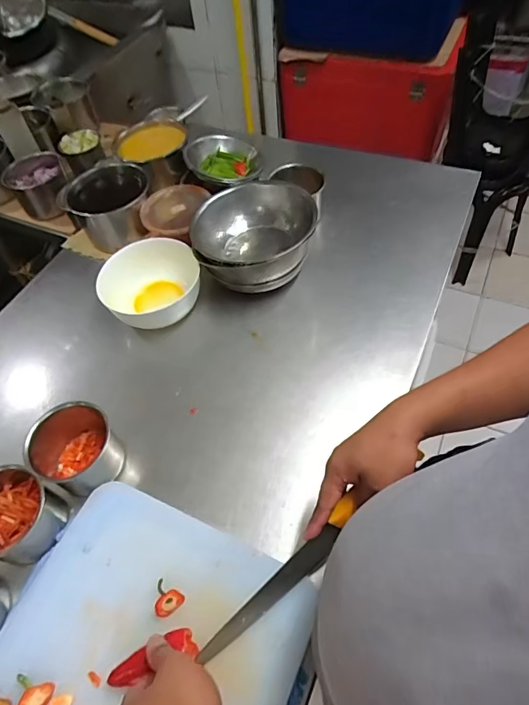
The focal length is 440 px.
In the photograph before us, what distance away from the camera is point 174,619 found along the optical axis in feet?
1.78

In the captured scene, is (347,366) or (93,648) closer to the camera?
(93,648)

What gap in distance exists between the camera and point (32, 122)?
4.121 feet

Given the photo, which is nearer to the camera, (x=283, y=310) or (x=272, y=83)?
(x=283, y=310)

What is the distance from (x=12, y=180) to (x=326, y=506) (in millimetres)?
1110

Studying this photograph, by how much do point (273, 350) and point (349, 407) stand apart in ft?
0.55

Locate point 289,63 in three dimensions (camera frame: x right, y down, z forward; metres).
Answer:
(0.103, -1.190, 1.828)

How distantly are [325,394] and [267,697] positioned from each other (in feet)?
1.35

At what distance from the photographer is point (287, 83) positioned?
1.79 meters

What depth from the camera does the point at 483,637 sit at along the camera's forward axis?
0.768 ft

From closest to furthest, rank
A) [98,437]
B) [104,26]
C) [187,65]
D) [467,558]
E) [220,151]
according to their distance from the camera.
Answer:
[467,558]
[98,437]
[220,151]
[104,26]
[187,65]

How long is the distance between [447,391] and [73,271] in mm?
771

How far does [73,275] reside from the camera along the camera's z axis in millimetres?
911

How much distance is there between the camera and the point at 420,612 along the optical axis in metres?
0.27

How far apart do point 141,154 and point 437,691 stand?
3.863 feet

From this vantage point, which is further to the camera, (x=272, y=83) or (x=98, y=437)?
(x=272, y=83)

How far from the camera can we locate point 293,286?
0.88 metres

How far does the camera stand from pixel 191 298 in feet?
2.65

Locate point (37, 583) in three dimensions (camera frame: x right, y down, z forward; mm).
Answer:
(-298, 303, 582)

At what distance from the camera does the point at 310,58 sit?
177.9 centimetres

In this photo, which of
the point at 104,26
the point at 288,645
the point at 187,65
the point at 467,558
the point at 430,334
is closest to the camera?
the point at 467,558

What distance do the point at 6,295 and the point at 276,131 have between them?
139.7cm

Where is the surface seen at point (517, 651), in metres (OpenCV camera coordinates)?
(0.123, 0.146, 0.216)
